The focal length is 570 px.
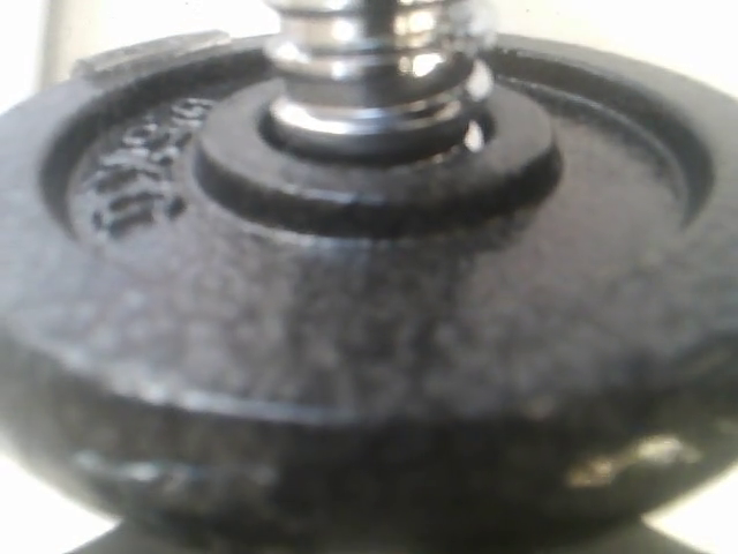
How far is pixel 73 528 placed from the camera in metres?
0.180

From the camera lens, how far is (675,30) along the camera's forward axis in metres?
0.171

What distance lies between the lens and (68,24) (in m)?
0.151

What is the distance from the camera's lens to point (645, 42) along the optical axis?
170 mm

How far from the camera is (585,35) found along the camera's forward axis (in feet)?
0.551

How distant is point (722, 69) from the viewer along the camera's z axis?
0.174 m

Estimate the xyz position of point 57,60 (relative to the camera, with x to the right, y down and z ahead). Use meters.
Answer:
(-0.082, -0.051, 0.152)

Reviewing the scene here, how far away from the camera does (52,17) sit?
0.149 m

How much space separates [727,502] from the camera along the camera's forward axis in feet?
0.656

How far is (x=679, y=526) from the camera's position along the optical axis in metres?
0.200

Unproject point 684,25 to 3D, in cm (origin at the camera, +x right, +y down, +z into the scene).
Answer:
(9.5, -6.7, 17.1)

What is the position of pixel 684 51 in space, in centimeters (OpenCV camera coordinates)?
(9.5, -6.0, 17.2)
